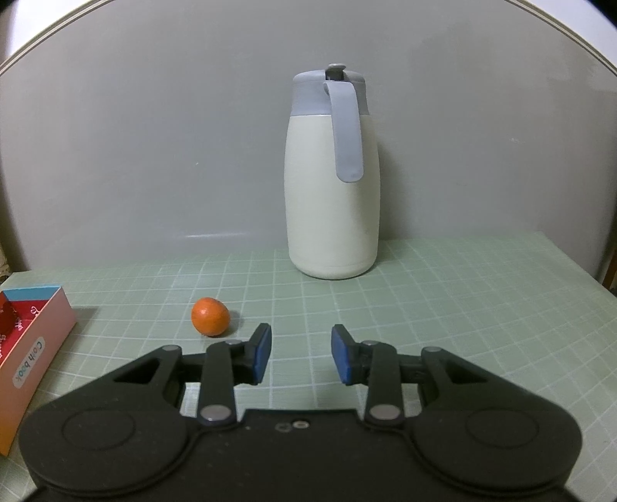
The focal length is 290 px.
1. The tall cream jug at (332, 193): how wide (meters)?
0.120 m.
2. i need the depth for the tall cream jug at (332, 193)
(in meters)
0.320 m.
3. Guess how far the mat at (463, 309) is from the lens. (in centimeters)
29.9 cm.
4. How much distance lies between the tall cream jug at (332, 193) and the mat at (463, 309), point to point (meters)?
0.207 m.
